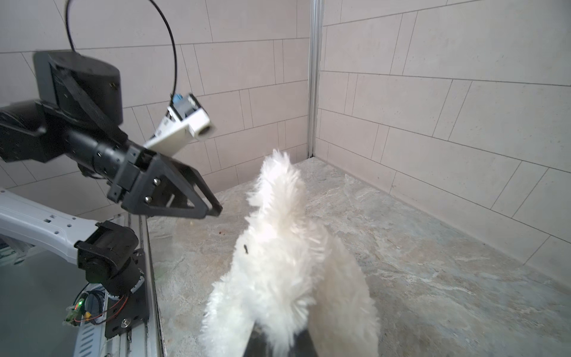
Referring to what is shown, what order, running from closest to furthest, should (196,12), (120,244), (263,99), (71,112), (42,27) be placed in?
1. (71,112)
2. (120,244)
3. (42,27)
4. (196,12)
5. (263,99)

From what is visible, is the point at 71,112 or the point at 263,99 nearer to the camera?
the point at 71,112

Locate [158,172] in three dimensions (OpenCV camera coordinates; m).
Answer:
(-0.131, -0.021, 0.225)

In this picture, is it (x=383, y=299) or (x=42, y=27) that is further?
(x=42, y=27)

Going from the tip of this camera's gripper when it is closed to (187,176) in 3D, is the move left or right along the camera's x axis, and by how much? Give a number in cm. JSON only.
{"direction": "left", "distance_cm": 12.8}

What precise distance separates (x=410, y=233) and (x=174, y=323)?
58.7 centimetres

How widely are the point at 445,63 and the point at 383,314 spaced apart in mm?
549

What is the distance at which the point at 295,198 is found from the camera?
10.0 cm

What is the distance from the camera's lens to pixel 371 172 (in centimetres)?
74.1

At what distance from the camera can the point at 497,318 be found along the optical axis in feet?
1.193

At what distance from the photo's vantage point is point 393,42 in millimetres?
551

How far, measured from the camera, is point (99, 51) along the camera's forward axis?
1.645 feet

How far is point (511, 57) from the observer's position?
392 mm

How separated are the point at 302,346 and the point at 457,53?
2.147 feet

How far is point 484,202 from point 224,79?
31.62 inches

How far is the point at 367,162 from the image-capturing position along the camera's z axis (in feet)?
2.425

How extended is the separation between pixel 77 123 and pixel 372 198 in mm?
705

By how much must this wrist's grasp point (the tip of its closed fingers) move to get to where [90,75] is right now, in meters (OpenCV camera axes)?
(-0.191, -0.165, 0.115)

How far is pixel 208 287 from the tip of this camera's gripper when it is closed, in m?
0.407

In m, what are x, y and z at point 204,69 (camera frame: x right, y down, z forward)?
(-0.224, -0.364, 0.632)

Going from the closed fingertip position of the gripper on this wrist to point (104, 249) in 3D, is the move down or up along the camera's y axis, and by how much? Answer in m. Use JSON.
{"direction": "down", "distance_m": 0.044}

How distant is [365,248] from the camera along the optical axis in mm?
500

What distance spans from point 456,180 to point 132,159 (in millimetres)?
703

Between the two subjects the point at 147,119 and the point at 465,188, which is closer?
the point at 465,188

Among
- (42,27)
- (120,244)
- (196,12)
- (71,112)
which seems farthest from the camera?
(196,12)

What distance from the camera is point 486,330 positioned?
350 mm

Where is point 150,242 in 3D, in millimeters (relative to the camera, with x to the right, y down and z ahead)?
(-346, 131, 559)
